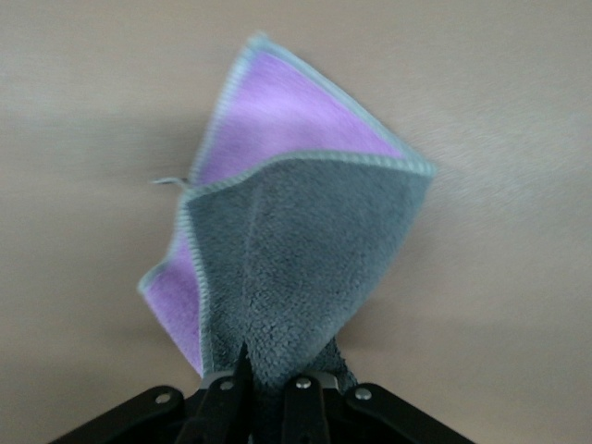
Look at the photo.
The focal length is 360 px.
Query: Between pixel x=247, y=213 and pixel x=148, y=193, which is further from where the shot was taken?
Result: pixel x=148, y=193
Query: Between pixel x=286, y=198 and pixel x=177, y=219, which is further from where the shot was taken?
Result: pixel x=177, y=219
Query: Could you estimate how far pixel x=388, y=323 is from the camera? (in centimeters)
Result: 18.2
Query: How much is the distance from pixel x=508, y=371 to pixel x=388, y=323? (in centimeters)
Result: 6.5
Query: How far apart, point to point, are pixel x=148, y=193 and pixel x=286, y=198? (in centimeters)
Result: 8.3
